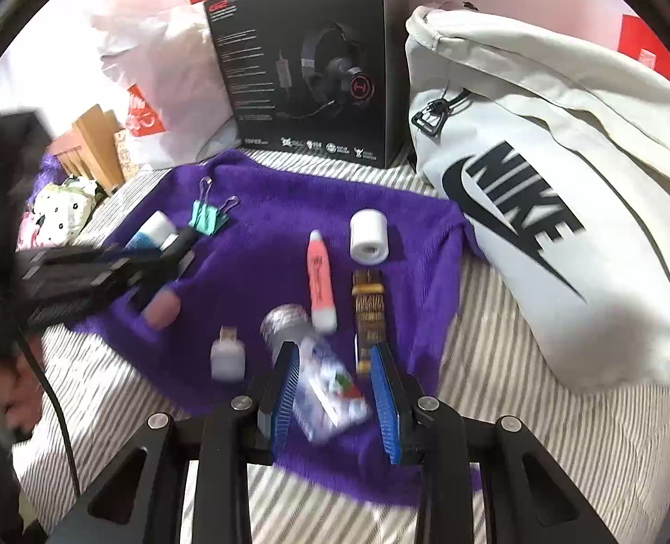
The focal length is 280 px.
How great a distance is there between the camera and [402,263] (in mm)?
212

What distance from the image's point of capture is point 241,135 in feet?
1.13

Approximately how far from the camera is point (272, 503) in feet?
0.41

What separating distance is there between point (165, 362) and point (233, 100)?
1.040 feet

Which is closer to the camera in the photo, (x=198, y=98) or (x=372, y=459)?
(x=372, y=459)

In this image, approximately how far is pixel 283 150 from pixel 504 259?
0.29 metres

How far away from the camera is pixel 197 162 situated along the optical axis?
1.177ft

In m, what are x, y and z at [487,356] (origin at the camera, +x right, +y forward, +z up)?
(0.108, 0.169, -0.059)

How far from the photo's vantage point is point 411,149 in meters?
0.32

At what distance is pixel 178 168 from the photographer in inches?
11.55

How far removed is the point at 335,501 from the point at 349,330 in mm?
115

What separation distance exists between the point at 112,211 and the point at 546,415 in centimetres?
58.2

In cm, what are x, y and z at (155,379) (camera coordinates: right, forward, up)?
(-13.7, 16.9, -8.1)

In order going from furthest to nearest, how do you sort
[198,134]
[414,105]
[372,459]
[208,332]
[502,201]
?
[198,134]
[414,105]
[208,332]
[502,201]
[372,459]

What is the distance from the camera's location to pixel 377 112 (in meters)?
0.25

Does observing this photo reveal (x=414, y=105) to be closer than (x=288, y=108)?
Yes

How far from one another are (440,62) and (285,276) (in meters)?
0.22

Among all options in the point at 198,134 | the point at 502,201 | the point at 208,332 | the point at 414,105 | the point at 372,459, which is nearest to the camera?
the point at 372,459

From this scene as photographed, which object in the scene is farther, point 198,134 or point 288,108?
point 198,134

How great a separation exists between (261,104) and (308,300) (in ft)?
0.83

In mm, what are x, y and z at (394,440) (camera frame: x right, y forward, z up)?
(17, 67, -47)

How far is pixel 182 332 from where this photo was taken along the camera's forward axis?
0.647ft

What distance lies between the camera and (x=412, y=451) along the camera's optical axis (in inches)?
2.41
